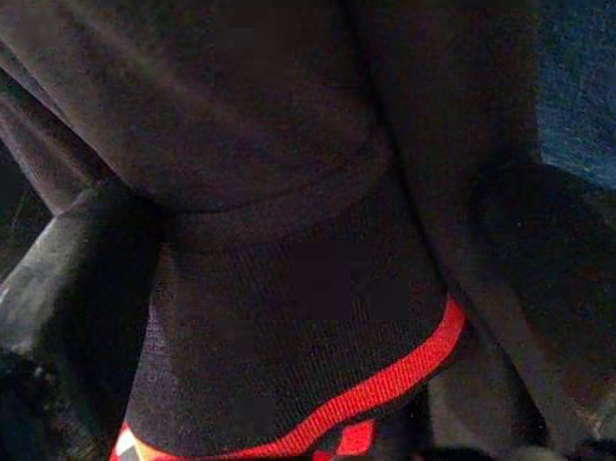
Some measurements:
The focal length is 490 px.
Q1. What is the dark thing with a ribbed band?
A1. It looks like a dark garment with a ribbed, red-edged hem or cuff.

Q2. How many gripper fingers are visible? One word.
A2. Two

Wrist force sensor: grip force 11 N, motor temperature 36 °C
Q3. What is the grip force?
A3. 11 N

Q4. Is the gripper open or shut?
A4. Open

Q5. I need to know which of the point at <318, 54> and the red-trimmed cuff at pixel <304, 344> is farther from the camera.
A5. the red-trimmed cuff at pixel <304, 344>

